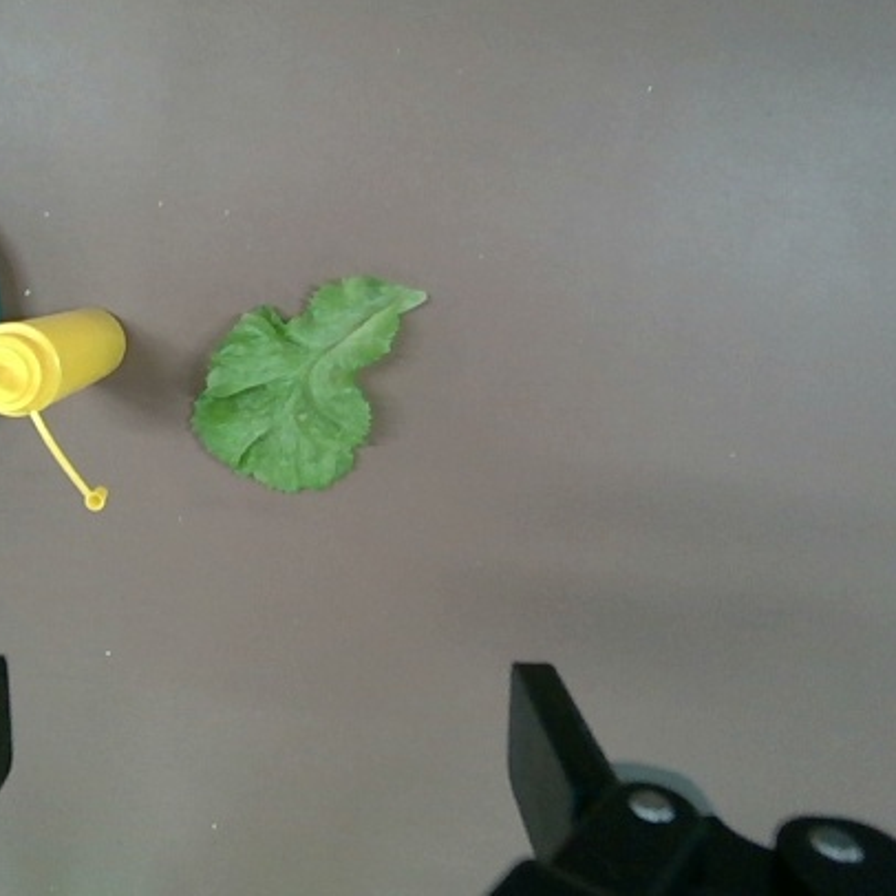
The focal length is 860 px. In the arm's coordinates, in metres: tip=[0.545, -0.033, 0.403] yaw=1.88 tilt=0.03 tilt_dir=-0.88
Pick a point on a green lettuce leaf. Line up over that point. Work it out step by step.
Green lettuce leaf: pixel (299, 378)
Where the gripper would land: (317, 386)
Error right in the image ≈ -0.011 m
Error up in the image ≈ 0.005 m
Image right, in the arm's axes = (cos(yaw), sin(yaw)) = (cos(1.88), sin(1.88)) = (-0.304, 0.953)
Image up, in the arm's axes = (-sin(yaw), cos(yaw)) = (-0.953, -0.304)
Move = error right * image right + error up * image up = -0.011 * (-0.304, 0.953) + 0.005 * (-0.953, -0.304) = (-0.001, -0.012) m
Goal = tip + move = (0.545, -0.033) + (-0.001, -0.012) = (0.544, -0.045) m
Distance to move = sqrt((-0.001)^2 + (-0.012)^2) = 0.012 m
Lined up to begin with (within 0.02 m)? 0.012 < 0.02, so yes
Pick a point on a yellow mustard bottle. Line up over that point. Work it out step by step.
Yellow mustard bottle: pixel (45, 363)
Where the gripper would land: (317, 386)
Error right in the image ≈ -0.131 m
Error up in the image ≈ 0.030 m
Image right, in the arm's axes = (cos(yaw), sin(yaw)) = (cos(1.88), sin(1.88)) = (-0.304, 0.953)
Image up, in the arm's axes = (-sin(yaw), cos(yaw)) = (-0.953, -0.304)
Move = error right * image right + error up * image up = -0.131 * (-0.304, 0.953) + 0.030 * (-0.953, -0.304) = (0.011, -0.134) m
Goal = tip + move = (0.545, -0.033) + (0.011, -0.134) = (0.556, -0.167) m
Distance to move = sqrt(0.011^2 + (-0.134)^2) = 0.134 m
Lined up to begin with (within 0.02 m)? 0.134 >= 0.02, so no
